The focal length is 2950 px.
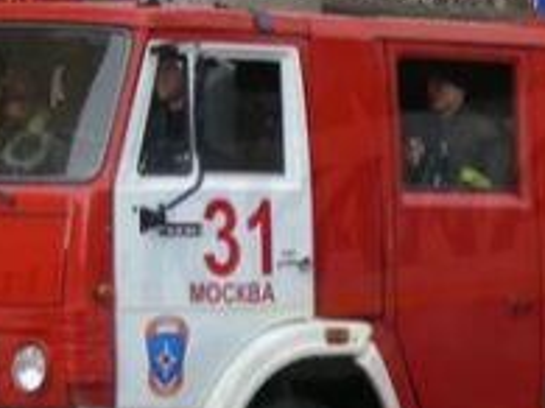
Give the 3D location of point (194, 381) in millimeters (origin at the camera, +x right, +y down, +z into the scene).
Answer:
(-310, 704, 11711)

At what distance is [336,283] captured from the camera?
12.2m

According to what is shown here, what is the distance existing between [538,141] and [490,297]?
793 millimetres

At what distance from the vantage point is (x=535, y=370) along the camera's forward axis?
13.0 metres

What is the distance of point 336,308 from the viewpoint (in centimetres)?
1223

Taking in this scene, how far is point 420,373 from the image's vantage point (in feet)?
41.1

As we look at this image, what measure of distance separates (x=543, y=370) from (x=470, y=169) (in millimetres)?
962

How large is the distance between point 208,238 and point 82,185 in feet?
1.92

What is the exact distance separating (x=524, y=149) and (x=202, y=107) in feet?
5.85

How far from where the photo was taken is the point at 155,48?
11875 mm

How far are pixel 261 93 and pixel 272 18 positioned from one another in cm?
33

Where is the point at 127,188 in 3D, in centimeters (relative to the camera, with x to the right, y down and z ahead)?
(-57, -6, 1164)

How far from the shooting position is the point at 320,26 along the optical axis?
1244cm

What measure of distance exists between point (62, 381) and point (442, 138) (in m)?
2.34

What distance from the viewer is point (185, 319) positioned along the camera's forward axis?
461 inches

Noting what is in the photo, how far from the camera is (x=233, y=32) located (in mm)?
12118

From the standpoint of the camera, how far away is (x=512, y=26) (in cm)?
1321

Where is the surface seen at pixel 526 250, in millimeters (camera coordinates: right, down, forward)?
(1123, 204, 12990)
